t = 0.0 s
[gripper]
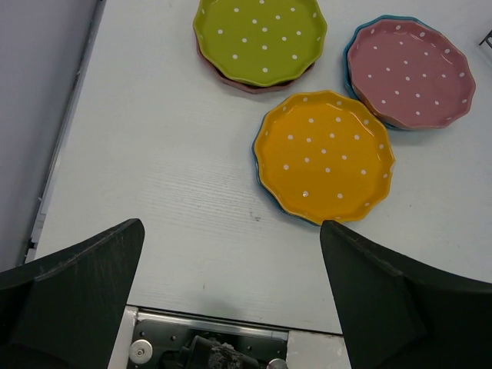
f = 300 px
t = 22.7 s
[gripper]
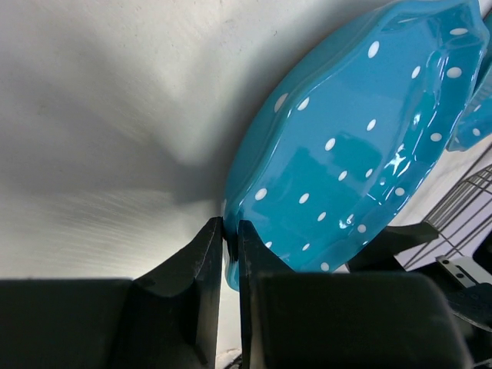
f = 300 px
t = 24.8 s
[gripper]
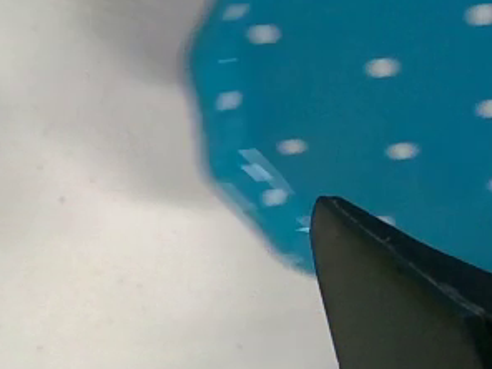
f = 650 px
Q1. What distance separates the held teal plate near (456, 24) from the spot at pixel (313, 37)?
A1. Approximately 4.1 cm.

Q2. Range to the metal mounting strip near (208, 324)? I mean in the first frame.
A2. Looks like 39.7 cm.

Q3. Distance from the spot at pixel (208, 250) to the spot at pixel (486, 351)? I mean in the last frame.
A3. They're about 36.1 cm apart.

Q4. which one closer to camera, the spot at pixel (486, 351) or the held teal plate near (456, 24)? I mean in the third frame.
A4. Going with the spot at pixel (486, 351).

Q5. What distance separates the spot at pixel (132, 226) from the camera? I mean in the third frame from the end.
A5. Estimated at 13.4 cm.

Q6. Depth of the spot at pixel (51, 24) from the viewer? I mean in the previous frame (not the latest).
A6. Approximately 7.4 cm.

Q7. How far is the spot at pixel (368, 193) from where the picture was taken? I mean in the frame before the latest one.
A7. I'd say 23.3 cm.

